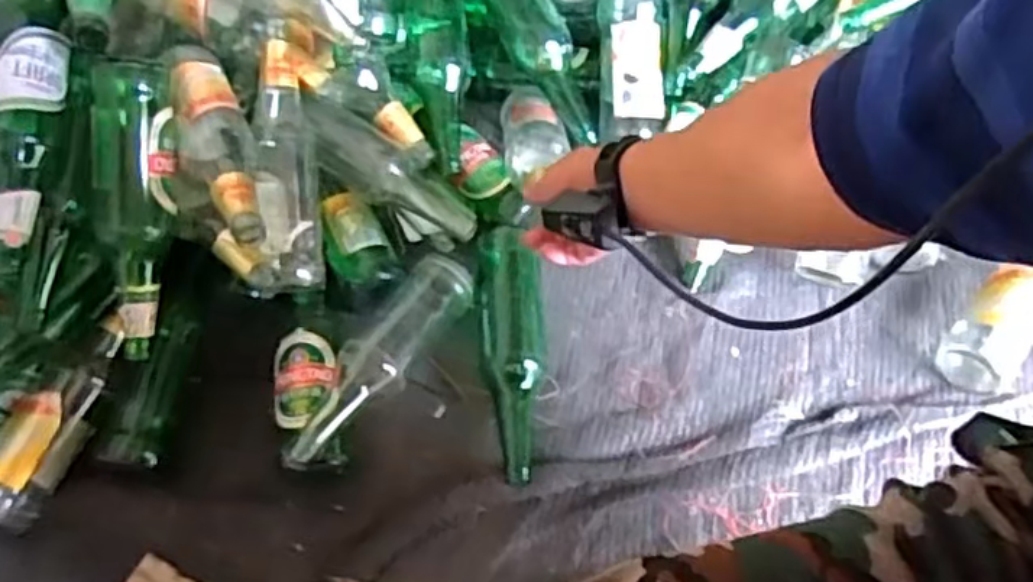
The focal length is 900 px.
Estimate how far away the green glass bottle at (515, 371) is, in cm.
88.1
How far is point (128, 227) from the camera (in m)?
0.767
